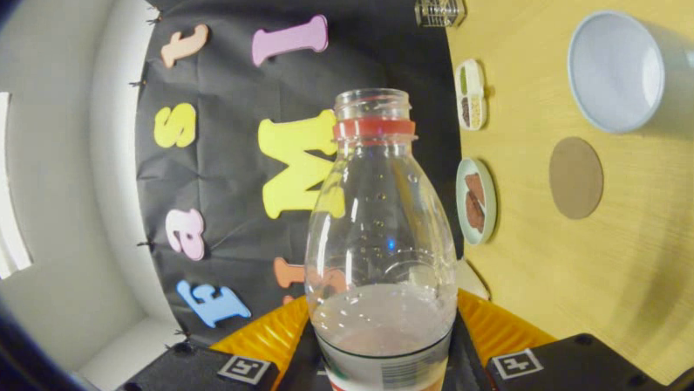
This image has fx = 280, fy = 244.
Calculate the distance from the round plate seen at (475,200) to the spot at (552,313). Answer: 33.7 centimeters.
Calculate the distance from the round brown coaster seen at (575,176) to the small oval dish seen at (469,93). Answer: 36.0 centimeters.
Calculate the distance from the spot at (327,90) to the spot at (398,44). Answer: 28.1 centimeters.
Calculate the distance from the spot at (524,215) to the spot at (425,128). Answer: 48.3 centimeters.
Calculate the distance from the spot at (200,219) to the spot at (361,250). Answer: 100.3 centimeters.
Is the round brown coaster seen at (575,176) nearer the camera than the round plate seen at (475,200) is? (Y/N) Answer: Y.
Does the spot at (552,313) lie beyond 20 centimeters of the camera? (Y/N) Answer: Y.
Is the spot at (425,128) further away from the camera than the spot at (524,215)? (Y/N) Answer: Y.
